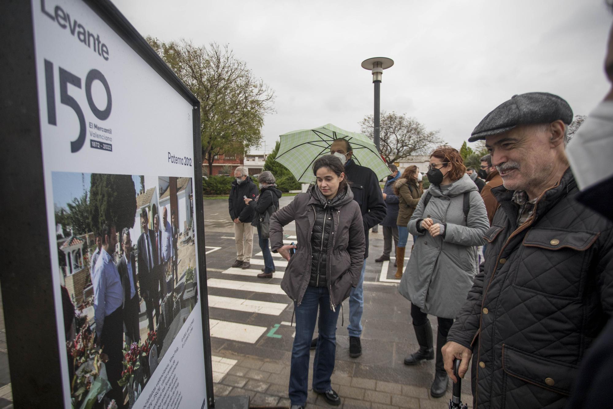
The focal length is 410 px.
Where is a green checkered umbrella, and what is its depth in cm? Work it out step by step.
Location: (320, 144)
Edges: (279, 149), (380, 155)
Size in the image = sqrt((380 - 279)^2 + (155 - 149)^2) = 101 px
Real size ≈ 91.8 cm
Distance = focal length * real size / size in the image = 410 * 91.8 / 101 = 372.7 cm
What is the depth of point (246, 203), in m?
5.407
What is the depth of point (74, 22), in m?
1.049
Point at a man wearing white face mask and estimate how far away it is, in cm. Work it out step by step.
Location: (369, 219)
Edges: (349, 144), (355, 357)
Size in the image = sqrt((355 - 349)^2 + (357 - 144)^2) = 213 px
Real size ≈ 161.3 cm
Distance = focal length * real size / size in the image = 410 * 161.3 / 213 = 310.5 cm
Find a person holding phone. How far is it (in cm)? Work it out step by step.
Location: (442, 256)
Edges: (431, 394), (454, 149)
Size in the image = sqrt((454 - 431)^2 + (394 - 149)^2) = 246 px
Real size ≈ 158.1 cm
Distance = focal length * real size / size in the image = 410 * 158.1 / 246 = 263.5 cm
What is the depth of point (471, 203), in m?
2.603
